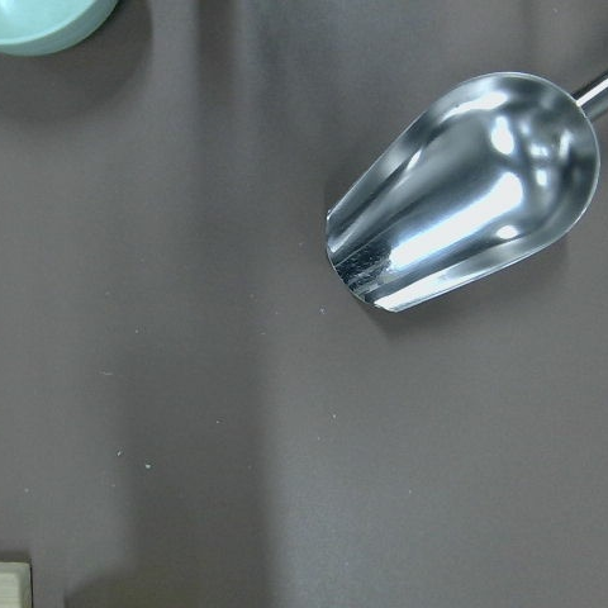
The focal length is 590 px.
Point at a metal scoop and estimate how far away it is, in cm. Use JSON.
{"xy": [464, 190], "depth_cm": 32.4}
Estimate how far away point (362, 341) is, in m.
0.354
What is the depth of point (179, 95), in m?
0.371
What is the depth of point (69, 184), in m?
0.376
